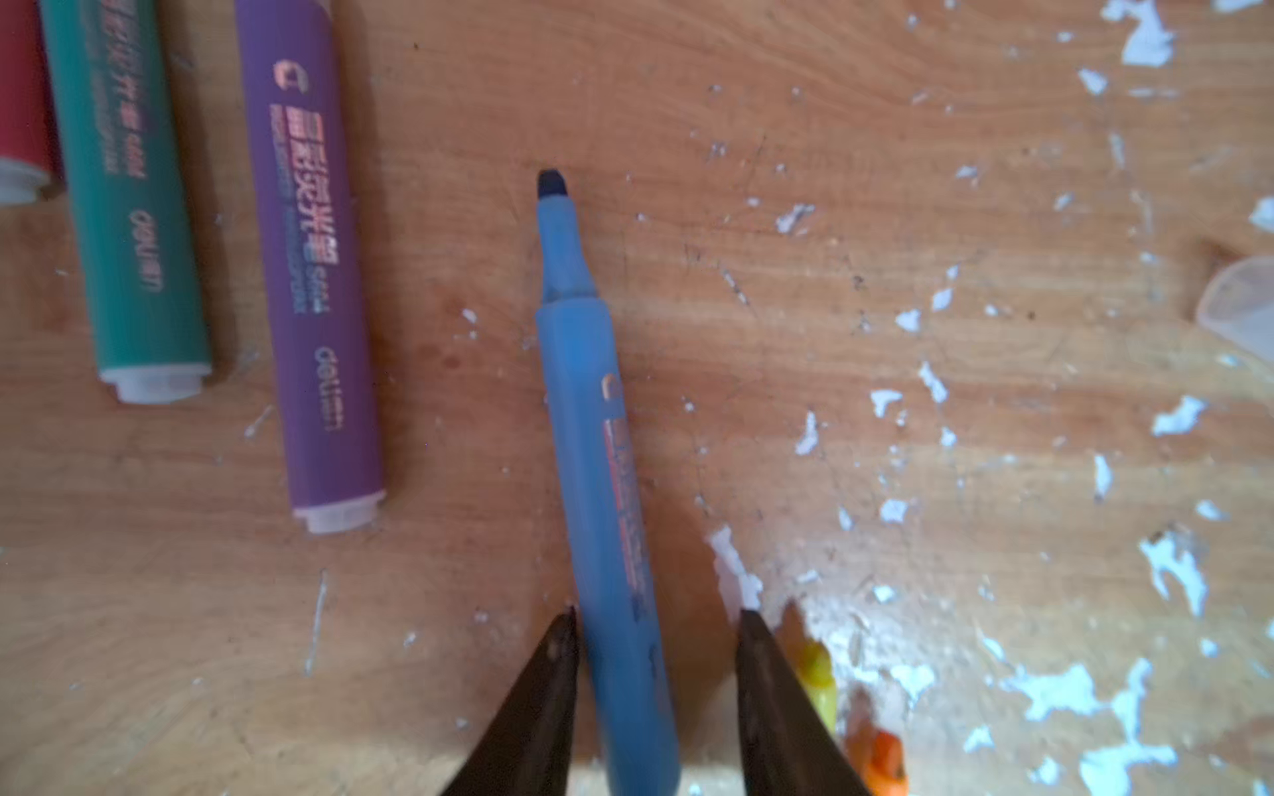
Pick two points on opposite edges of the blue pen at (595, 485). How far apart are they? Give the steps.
Actual size ≈ 1.4 cm
Endpoints: (562, 490), (636, 479)
Size in the image = sqrt((636 - 562)^2 + (490 - 479)^2) = 75 px
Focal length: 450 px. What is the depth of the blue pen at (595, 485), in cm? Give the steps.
Depth = focal length * actual size / size in the image = 450 * 1.4 / 75 = 8.4 cm
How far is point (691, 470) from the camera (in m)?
0.098
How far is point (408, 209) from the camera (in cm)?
9.8
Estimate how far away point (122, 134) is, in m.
0.087
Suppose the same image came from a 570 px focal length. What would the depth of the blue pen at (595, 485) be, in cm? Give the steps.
Depth = focal length * actual size / size in the image = 570 * 1.4 / 75 = 10.6 cm
